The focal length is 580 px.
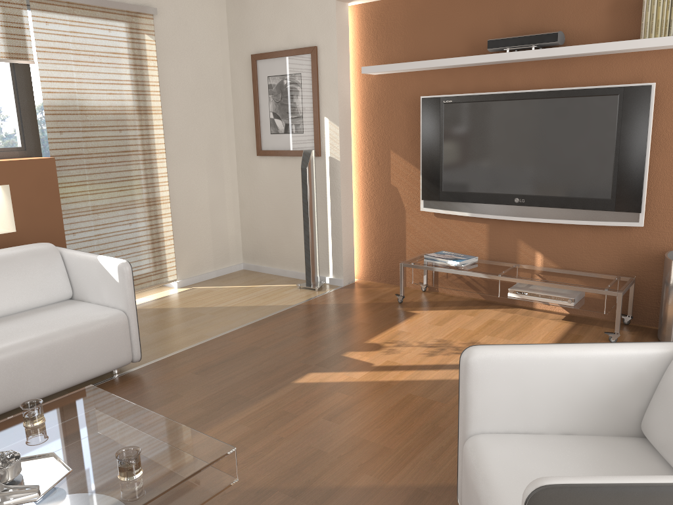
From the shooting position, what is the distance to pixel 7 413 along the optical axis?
9.59ft

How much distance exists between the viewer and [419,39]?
4.45m

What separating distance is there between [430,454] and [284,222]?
10.5 feet

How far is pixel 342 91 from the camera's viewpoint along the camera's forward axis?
473 centimetres

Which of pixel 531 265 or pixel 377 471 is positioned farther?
pixel 531 265

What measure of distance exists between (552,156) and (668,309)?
3.95ft

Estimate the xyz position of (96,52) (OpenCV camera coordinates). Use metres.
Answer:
(-1.77, -1.47, 4.30)

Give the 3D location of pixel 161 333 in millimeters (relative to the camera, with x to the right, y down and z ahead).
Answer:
(-1207, 555, 4016)

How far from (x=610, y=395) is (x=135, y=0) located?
171 inches

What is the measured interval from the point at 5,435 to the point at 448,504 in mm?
1633

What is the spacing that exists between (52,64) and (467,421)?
372 cm

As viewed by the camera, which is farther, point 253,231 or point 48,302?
point 253,231

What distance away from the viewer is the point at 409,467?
2.37 metres

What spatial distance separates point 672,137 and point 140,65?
12.5 feet

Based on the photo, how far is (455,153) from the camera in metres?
4.35

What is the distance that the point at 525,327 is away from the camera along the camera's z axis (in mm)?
3917

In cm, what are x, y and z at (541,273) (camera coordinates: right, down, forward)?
(139, 14, 396)

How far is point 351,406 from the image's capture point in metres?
2.90

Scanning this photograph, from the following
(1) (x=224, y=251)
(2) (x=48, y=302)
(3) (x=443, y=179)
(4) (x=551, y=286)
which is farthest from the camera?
(1) (x=224, y=251)

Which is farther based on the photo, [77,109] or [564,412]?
[77,109]

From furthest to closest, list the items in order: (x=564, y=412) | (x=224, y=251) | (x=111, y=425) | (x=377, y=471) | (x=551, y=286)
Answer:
(x=224, y=251) → (x=551, y=286) → (x=377, y=471) → (x=111, y=425) → (x=564, y=412)

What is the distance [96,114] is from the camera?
4.35 m

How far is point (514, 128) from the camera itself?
405cm
